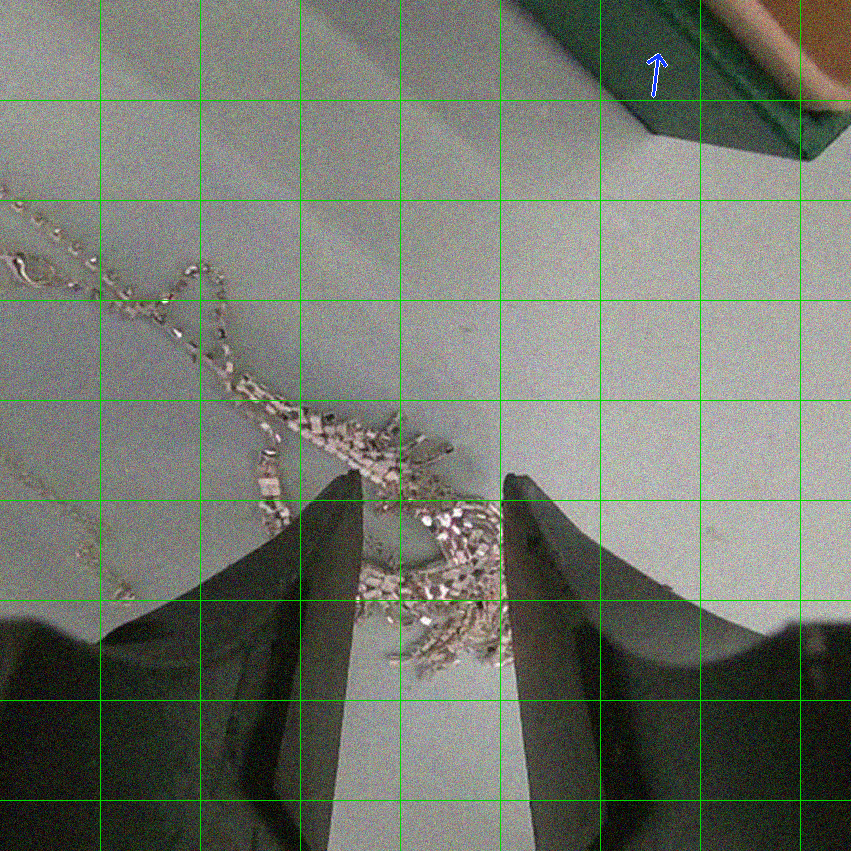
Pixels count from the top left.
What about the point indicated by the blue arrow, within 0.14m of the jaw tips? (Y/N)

Y

